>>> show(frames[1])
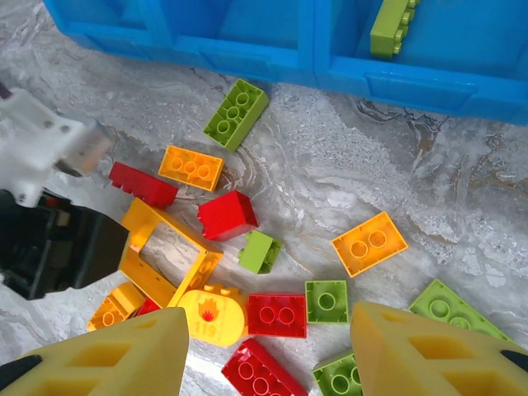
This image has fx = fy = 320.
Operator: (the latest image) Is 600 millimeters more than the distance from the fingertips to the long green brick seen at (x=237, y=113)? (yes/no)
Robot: yes
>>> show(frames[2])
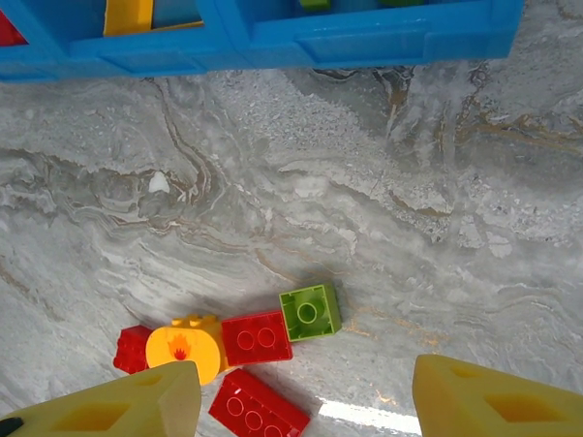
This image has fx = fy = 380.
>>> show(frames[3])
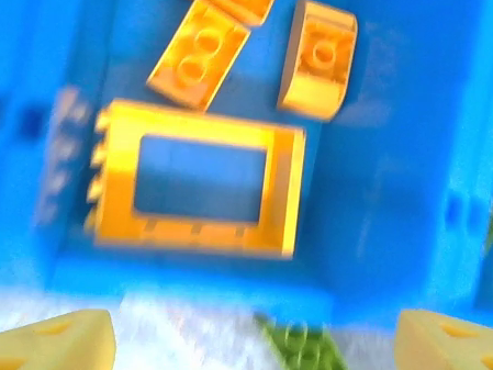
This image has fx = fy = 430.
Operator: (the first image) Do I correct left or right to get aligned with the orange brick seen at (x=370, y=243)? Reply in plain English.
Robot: For alignment with the orange brick seen at (x=370, y=243), the direction of travel is right.
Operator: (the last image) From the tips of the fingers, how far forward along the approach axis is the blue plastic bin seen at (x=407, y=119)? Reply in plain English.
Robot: In the gripper's forward direction, the gap from the tips to the blue plastic bin seen at (x=407, y=119) measures 108 millimeters.
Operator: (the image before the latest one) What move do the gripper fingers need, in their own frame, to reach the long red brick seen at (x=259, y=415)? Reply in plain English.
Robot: Relative to the jaws and in their own frame, the long red brick seen at (x=259, y=415) is 29 millimeters to the left, 145 millimeters down and 105 millimeters forward.
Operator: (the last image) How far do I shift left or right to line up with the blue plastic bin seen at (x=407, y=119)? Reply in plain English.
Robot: The left-right offset of the blue plastic bin seen at (x=407, y=119) with respect to the end effector is 66 millimeters to the right.
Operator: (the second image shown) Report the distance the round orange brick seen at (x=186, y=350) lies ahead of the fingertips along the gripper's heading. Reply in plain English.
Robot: Looking down the gripper's axis, the fingertips are behind the round orange brick seen at (x=186, y=350) by 132 millimeters.
